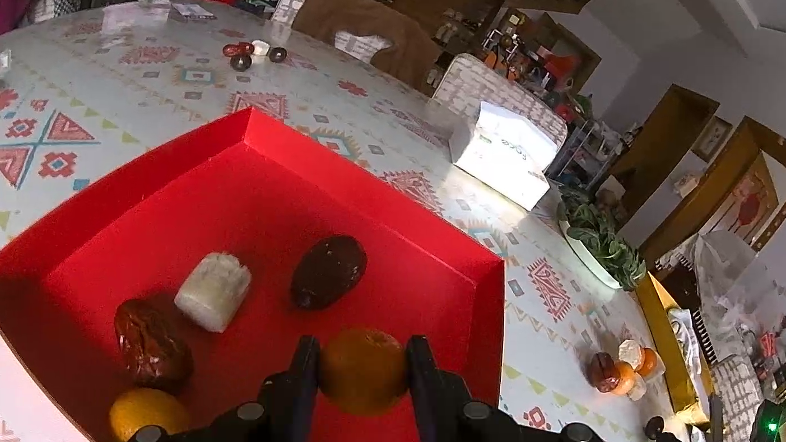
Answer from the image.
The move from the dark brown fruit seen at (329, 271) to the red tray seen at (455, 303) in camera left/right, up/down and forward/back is 8.3 cm right, 2.7 cm down and 6.3 cm forward.
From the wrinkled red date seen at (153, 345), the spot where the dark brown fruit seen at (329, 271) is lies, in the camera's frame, 6.2 cm right, 2.6 cm up and 6.7 cm forward.
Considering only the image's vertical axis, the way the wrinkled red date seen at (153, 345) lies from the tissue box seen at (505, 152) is down.
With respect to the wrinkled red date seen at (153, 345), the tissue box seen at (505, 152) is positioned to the right in the frame.
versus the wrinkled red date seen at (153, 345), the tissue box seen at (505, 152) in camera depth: farther
